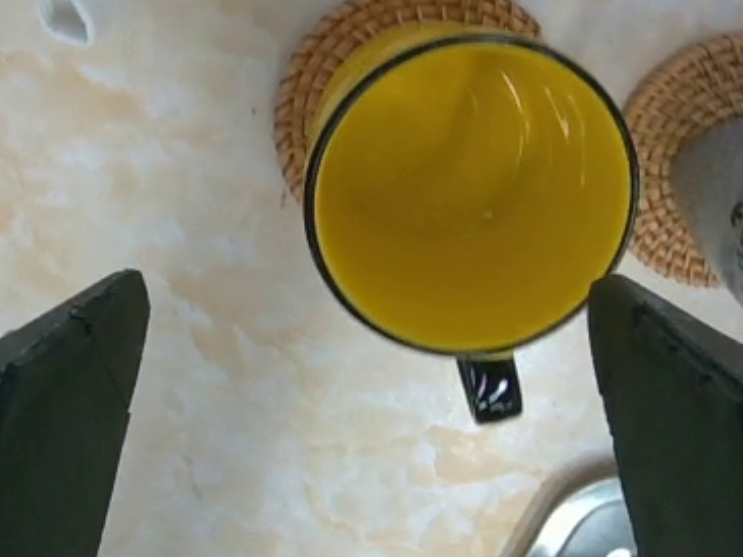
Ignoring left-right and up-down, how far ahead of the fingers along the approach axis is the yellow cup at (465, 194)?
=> 4.2 inches
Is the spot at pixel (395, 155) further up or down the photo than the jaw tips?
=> Up
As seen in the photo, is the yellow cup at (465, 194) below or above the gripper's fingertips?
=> Above
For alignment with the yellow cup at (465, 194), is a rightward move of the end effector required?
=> Yes
